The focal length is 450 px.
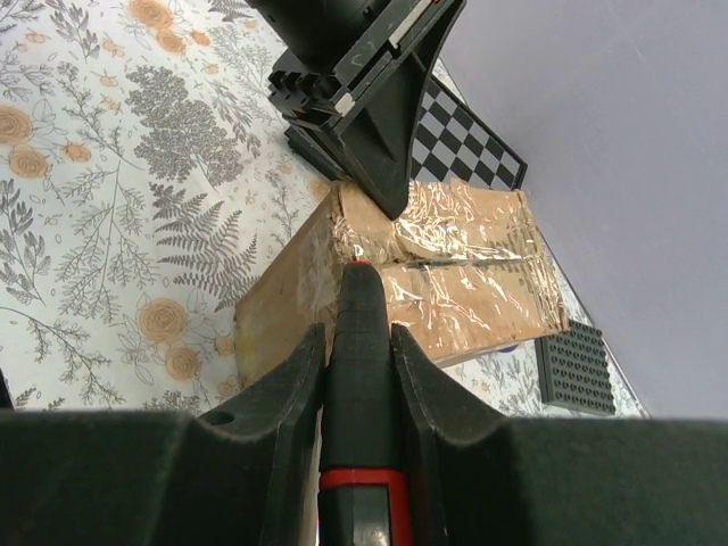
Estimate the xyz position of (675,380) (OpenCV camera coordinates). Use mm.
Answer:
(473, 156, 673)

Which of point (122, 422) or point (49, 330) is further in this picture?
point (49, 330)

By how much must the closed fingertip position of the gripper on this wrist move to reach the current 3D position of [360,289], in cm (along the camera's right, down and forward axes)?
(0.0, -1.5, 0.8)

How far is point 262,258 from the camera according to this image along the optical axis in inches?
17.94

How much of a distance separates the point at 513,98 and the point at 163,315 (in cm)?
64.2

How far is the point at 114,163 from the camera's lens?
16.35 inches

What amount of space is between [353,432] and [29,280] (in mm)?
361

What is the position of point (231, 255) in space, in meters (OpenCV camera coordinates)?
(-0.131, -0.022, 0.440)

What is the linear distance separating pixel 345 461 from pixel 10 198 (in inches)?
15.96

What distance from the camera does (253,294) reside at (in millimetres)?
374

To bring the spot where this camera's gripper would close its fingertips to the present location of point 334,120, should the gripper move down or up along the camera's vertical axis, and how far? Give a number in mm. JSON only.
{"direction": "up", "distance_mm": 94}

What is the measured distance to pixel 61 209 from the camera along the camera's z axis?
376 millimetres

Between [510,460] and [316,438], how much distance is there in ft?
0.242

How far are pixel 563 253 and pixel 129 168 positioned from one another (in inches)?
25.59

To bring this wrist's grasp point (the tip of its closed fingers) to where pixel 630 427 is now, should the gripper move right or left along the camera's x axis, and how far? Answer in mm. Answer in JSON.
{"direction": "right", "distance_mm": 21}

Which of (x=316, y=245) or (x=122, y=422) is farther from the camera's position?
(x=316, y=245)

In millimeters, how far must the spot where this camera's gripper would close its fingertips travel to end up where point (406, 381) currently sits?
53

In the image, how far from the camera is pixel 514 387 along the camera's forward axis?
0.568m

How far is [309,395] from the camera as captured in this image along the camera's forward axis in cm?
9.2

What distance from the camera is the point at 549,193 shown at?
73.9cm

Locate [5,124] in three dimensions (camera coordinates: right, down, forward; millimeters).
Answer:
(-308, -132, 379)

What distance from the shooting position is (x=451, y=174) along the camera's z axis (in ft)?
2.082

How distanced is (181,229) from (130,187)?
0.059 metres

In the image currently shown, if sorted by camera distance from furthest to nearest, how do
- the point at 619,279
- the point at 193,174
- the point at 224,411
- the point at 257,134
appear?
the point at 619,279
the point at 257,134
the point at 193,174
the point at 224,411

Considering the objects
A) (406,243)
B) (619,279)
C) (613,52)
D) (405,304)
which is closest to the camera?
(405,304)

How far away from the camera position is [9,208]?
0.357 metres

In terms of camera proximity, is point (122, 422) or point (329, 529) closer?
point (122, 422)
